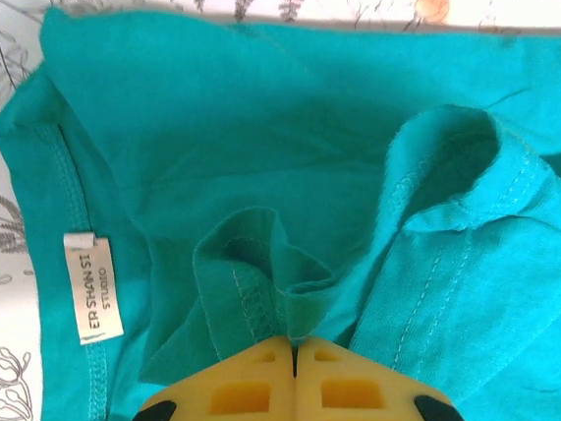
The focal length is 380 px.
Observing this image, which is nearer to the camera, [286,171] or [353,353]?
[353,353]

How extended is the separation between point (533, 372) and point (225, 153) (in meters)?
0.168

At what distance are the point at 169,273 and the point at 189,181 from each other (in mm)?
37

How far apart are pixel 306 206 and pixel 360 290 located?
5.8 centimetres

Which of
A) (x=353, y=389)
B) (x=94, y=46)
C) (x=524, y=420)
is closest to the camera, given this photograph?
(x=353, y=389)

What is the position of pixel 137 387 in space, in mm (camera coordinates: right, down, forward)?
(-55, 68, 146)

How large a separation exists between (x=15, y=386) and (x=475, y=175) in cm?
17.8

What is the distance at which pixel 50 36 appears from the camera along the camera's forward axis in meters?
0.147

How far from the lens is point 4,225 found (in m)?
0.148

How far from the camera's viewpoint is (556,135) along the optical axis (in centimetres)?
18.7

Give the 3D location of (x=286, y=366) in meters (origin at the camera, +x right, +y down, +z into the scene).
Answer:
(0.001, 0.031, 0.075)

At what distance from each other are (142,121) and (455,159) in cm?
11.5

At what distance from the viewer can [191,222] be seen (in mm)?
147

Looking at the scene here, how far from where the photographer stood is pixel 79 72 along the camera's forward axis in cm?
14.6

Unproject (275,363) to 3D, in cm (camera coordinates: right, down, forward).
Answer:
(-0.1, 3.1, 7.7)

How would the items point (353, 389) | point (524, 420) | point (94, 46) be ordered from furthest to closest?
point (524, 420) → point (94, 46) → point (353, 389)

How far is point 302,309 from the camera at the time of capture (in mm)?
88

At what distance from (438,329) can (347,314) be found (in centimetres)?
2.6

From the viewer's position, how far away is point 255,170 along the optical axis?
0.159 metres

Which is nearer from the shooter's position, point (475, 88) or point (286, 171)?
point (286, 171)

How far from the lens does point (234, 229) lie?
4.14 inches

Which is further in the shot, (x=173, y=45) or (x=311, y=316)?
(x=173, y=45)

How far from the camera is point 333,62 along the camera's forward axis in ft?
0.558
